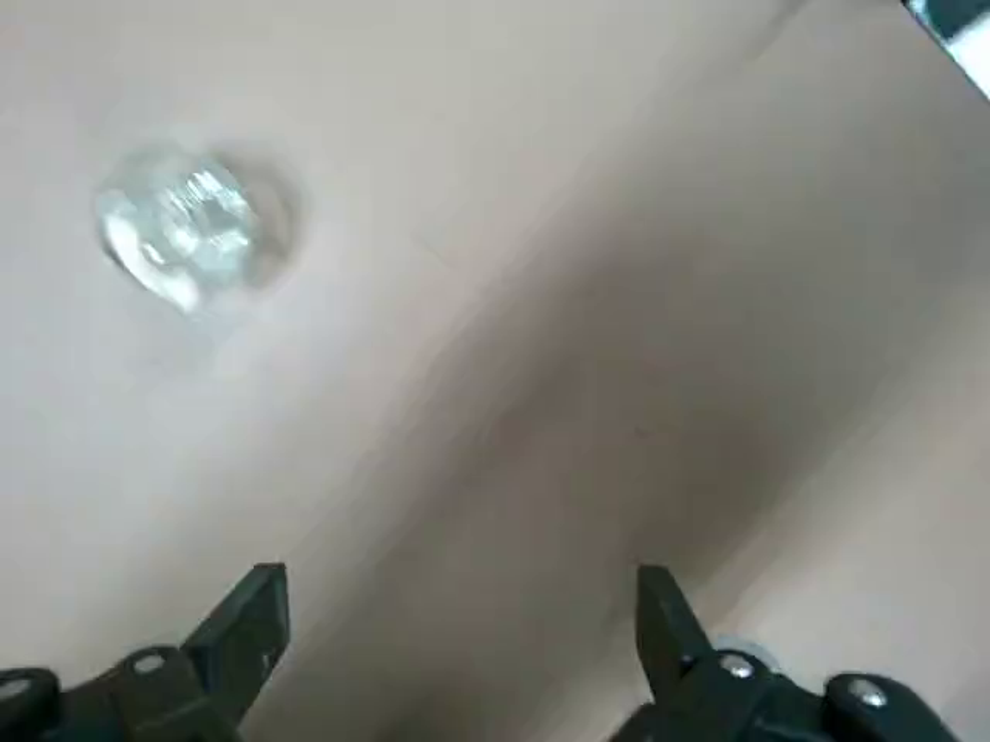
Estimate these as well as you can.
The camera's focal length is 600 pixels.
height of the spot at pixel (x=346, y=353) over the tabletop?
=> Around 0.0 cm
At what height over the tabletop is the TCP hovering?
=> Around 23.6 cm
